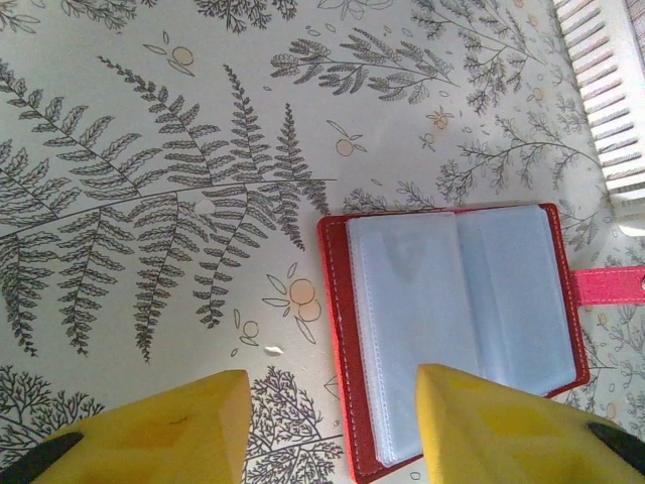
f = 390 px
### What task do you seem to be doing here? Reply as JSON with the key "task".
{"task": "handling an open wallet-like holder with clear sleeves, perhaps to close it or pick it up"}

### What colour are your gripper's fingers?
Yellow, with dark patches

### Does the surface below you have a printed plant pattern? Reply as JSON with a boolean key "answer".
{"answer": true}

### How much deeper does pixel (26,337) sit in the image than pixel (42,453), in cm?
About 5.3 cm.

### Distance of pixel (596,50) from the lens, in cm?
About 25.7 cm.

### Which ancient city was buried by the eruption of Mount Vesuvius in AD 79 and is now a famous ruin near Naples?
Pompeii was buried by the eruption of Mount Vesuvius.

### If I drew a straight line from the pink clasp strap near (610,285) to pixel (366,451), how long would it be, in cm?
About 17.1 cm.

### Measure how much further back the pink clasp strap near (610,285) is relative to pixel (366,451). I need it in cm.
About 7.1 cm.

